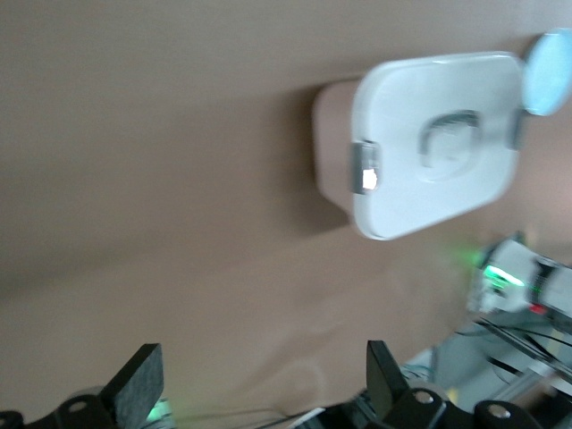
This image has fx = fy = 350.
Input: the move, not forward, that aims the claw at the box @ <438, 144>?
Output: right: 8.6 inches, up: 5.4 inches
Input: Looking down the gripper's axis, how far ahead of the tips is the box @ <438, 144>?
Output: about 13.0 inches
